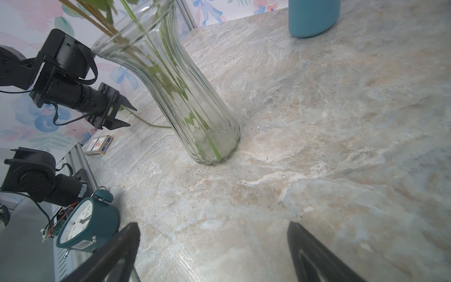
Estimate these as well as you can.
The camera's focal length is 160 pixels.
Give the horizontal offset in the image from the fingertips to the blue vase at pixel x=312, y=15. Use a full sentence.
Measured sideways from the fingers, the position of the blue vase at pixel x=312, y=15 is 20.9 centimeters right.
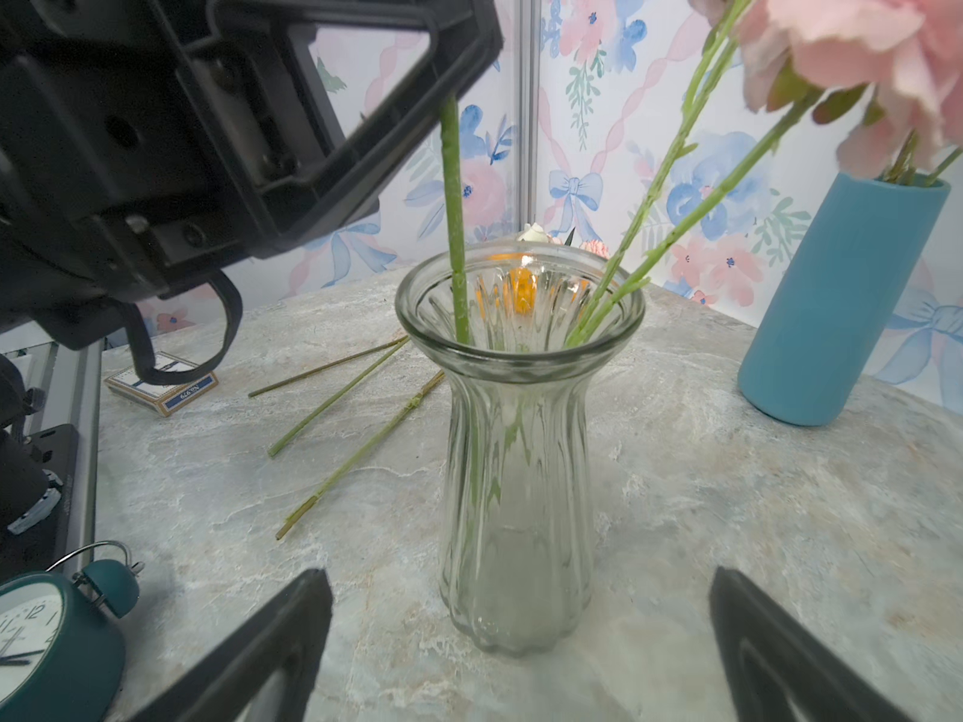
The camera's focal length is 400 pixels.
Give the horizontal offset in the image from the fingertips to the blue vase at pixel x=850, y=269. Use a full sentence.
Measured sideways from the fingers, the position of the blue vase at pixel x=850, y=269 is 27.3 centimeters right.
